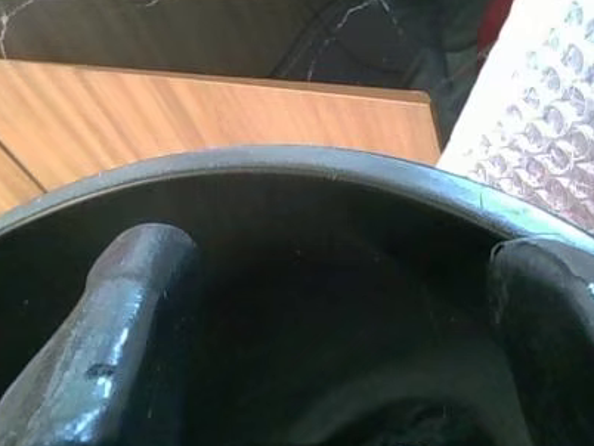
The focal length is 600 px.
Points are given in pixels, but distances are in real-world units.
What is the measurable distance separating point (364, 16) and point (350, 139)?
15.5cm

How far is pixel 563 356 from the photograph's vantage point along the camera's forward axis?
2.99 inches

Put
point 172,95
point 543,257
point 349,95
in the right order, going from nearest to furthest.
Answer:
point 543,257 < point 349,95 < point 172,95

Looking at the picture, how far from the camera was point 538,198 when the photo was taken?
177mm

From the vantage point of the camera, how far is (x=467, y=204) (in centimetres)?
12.8

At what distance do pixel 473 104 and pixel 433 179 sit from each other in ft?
0.30

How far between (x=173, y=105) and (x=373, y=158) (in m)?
0.56

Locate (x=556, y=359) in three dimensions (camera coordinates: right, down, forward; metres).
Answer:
(0.033, 0.018, 0.078)

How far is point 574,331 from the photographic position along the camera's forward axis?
2.91 inches

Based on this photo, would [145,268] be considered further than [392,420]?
No

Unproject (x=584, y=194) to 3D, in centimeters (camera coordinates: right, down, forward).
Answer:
(7.6, -0.8, 15.9)

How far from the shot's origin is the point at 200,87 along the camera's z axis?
0.59 meters

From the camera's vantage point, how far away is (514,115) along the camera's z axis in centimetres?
18.7

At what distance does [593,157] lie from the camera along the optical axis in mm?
154

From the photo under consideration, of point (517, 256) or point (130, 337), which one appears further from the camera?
point (517, 256)

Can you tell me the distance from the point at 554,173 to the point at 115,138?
0.76 meters

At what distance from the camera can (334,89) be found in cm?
47.0

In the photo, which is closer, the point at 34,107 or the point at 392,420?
the point at 392,420

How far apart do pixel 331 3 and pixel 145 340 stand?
1.175ft

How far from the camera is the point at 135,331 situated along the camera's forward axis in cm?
6.9

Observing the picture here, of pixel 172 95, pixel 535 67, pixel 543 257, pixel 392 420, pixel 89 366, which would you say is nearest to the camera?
pixel 89 366

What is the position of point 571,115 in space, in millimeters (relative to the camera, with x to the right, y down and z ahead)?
(74, -29, 160)

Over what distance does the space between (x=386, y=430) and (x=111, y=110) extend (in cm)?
65.7
